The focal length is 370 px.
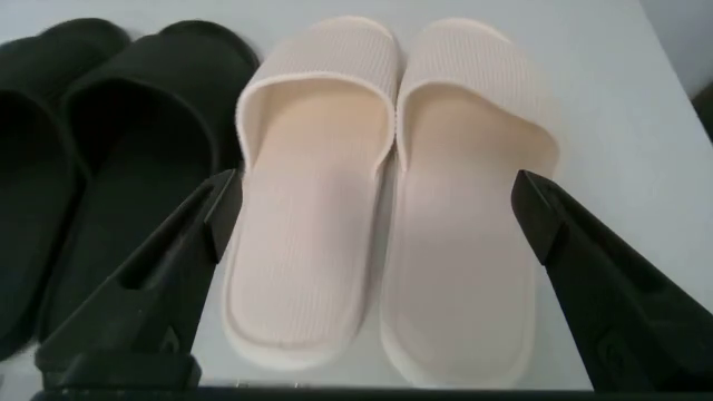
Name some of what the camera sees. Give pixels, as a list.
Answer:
- cream slippers (334, 212)

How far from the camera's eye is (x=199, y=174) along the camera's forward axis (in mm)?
277

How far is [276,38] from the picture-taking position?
0.312 metres
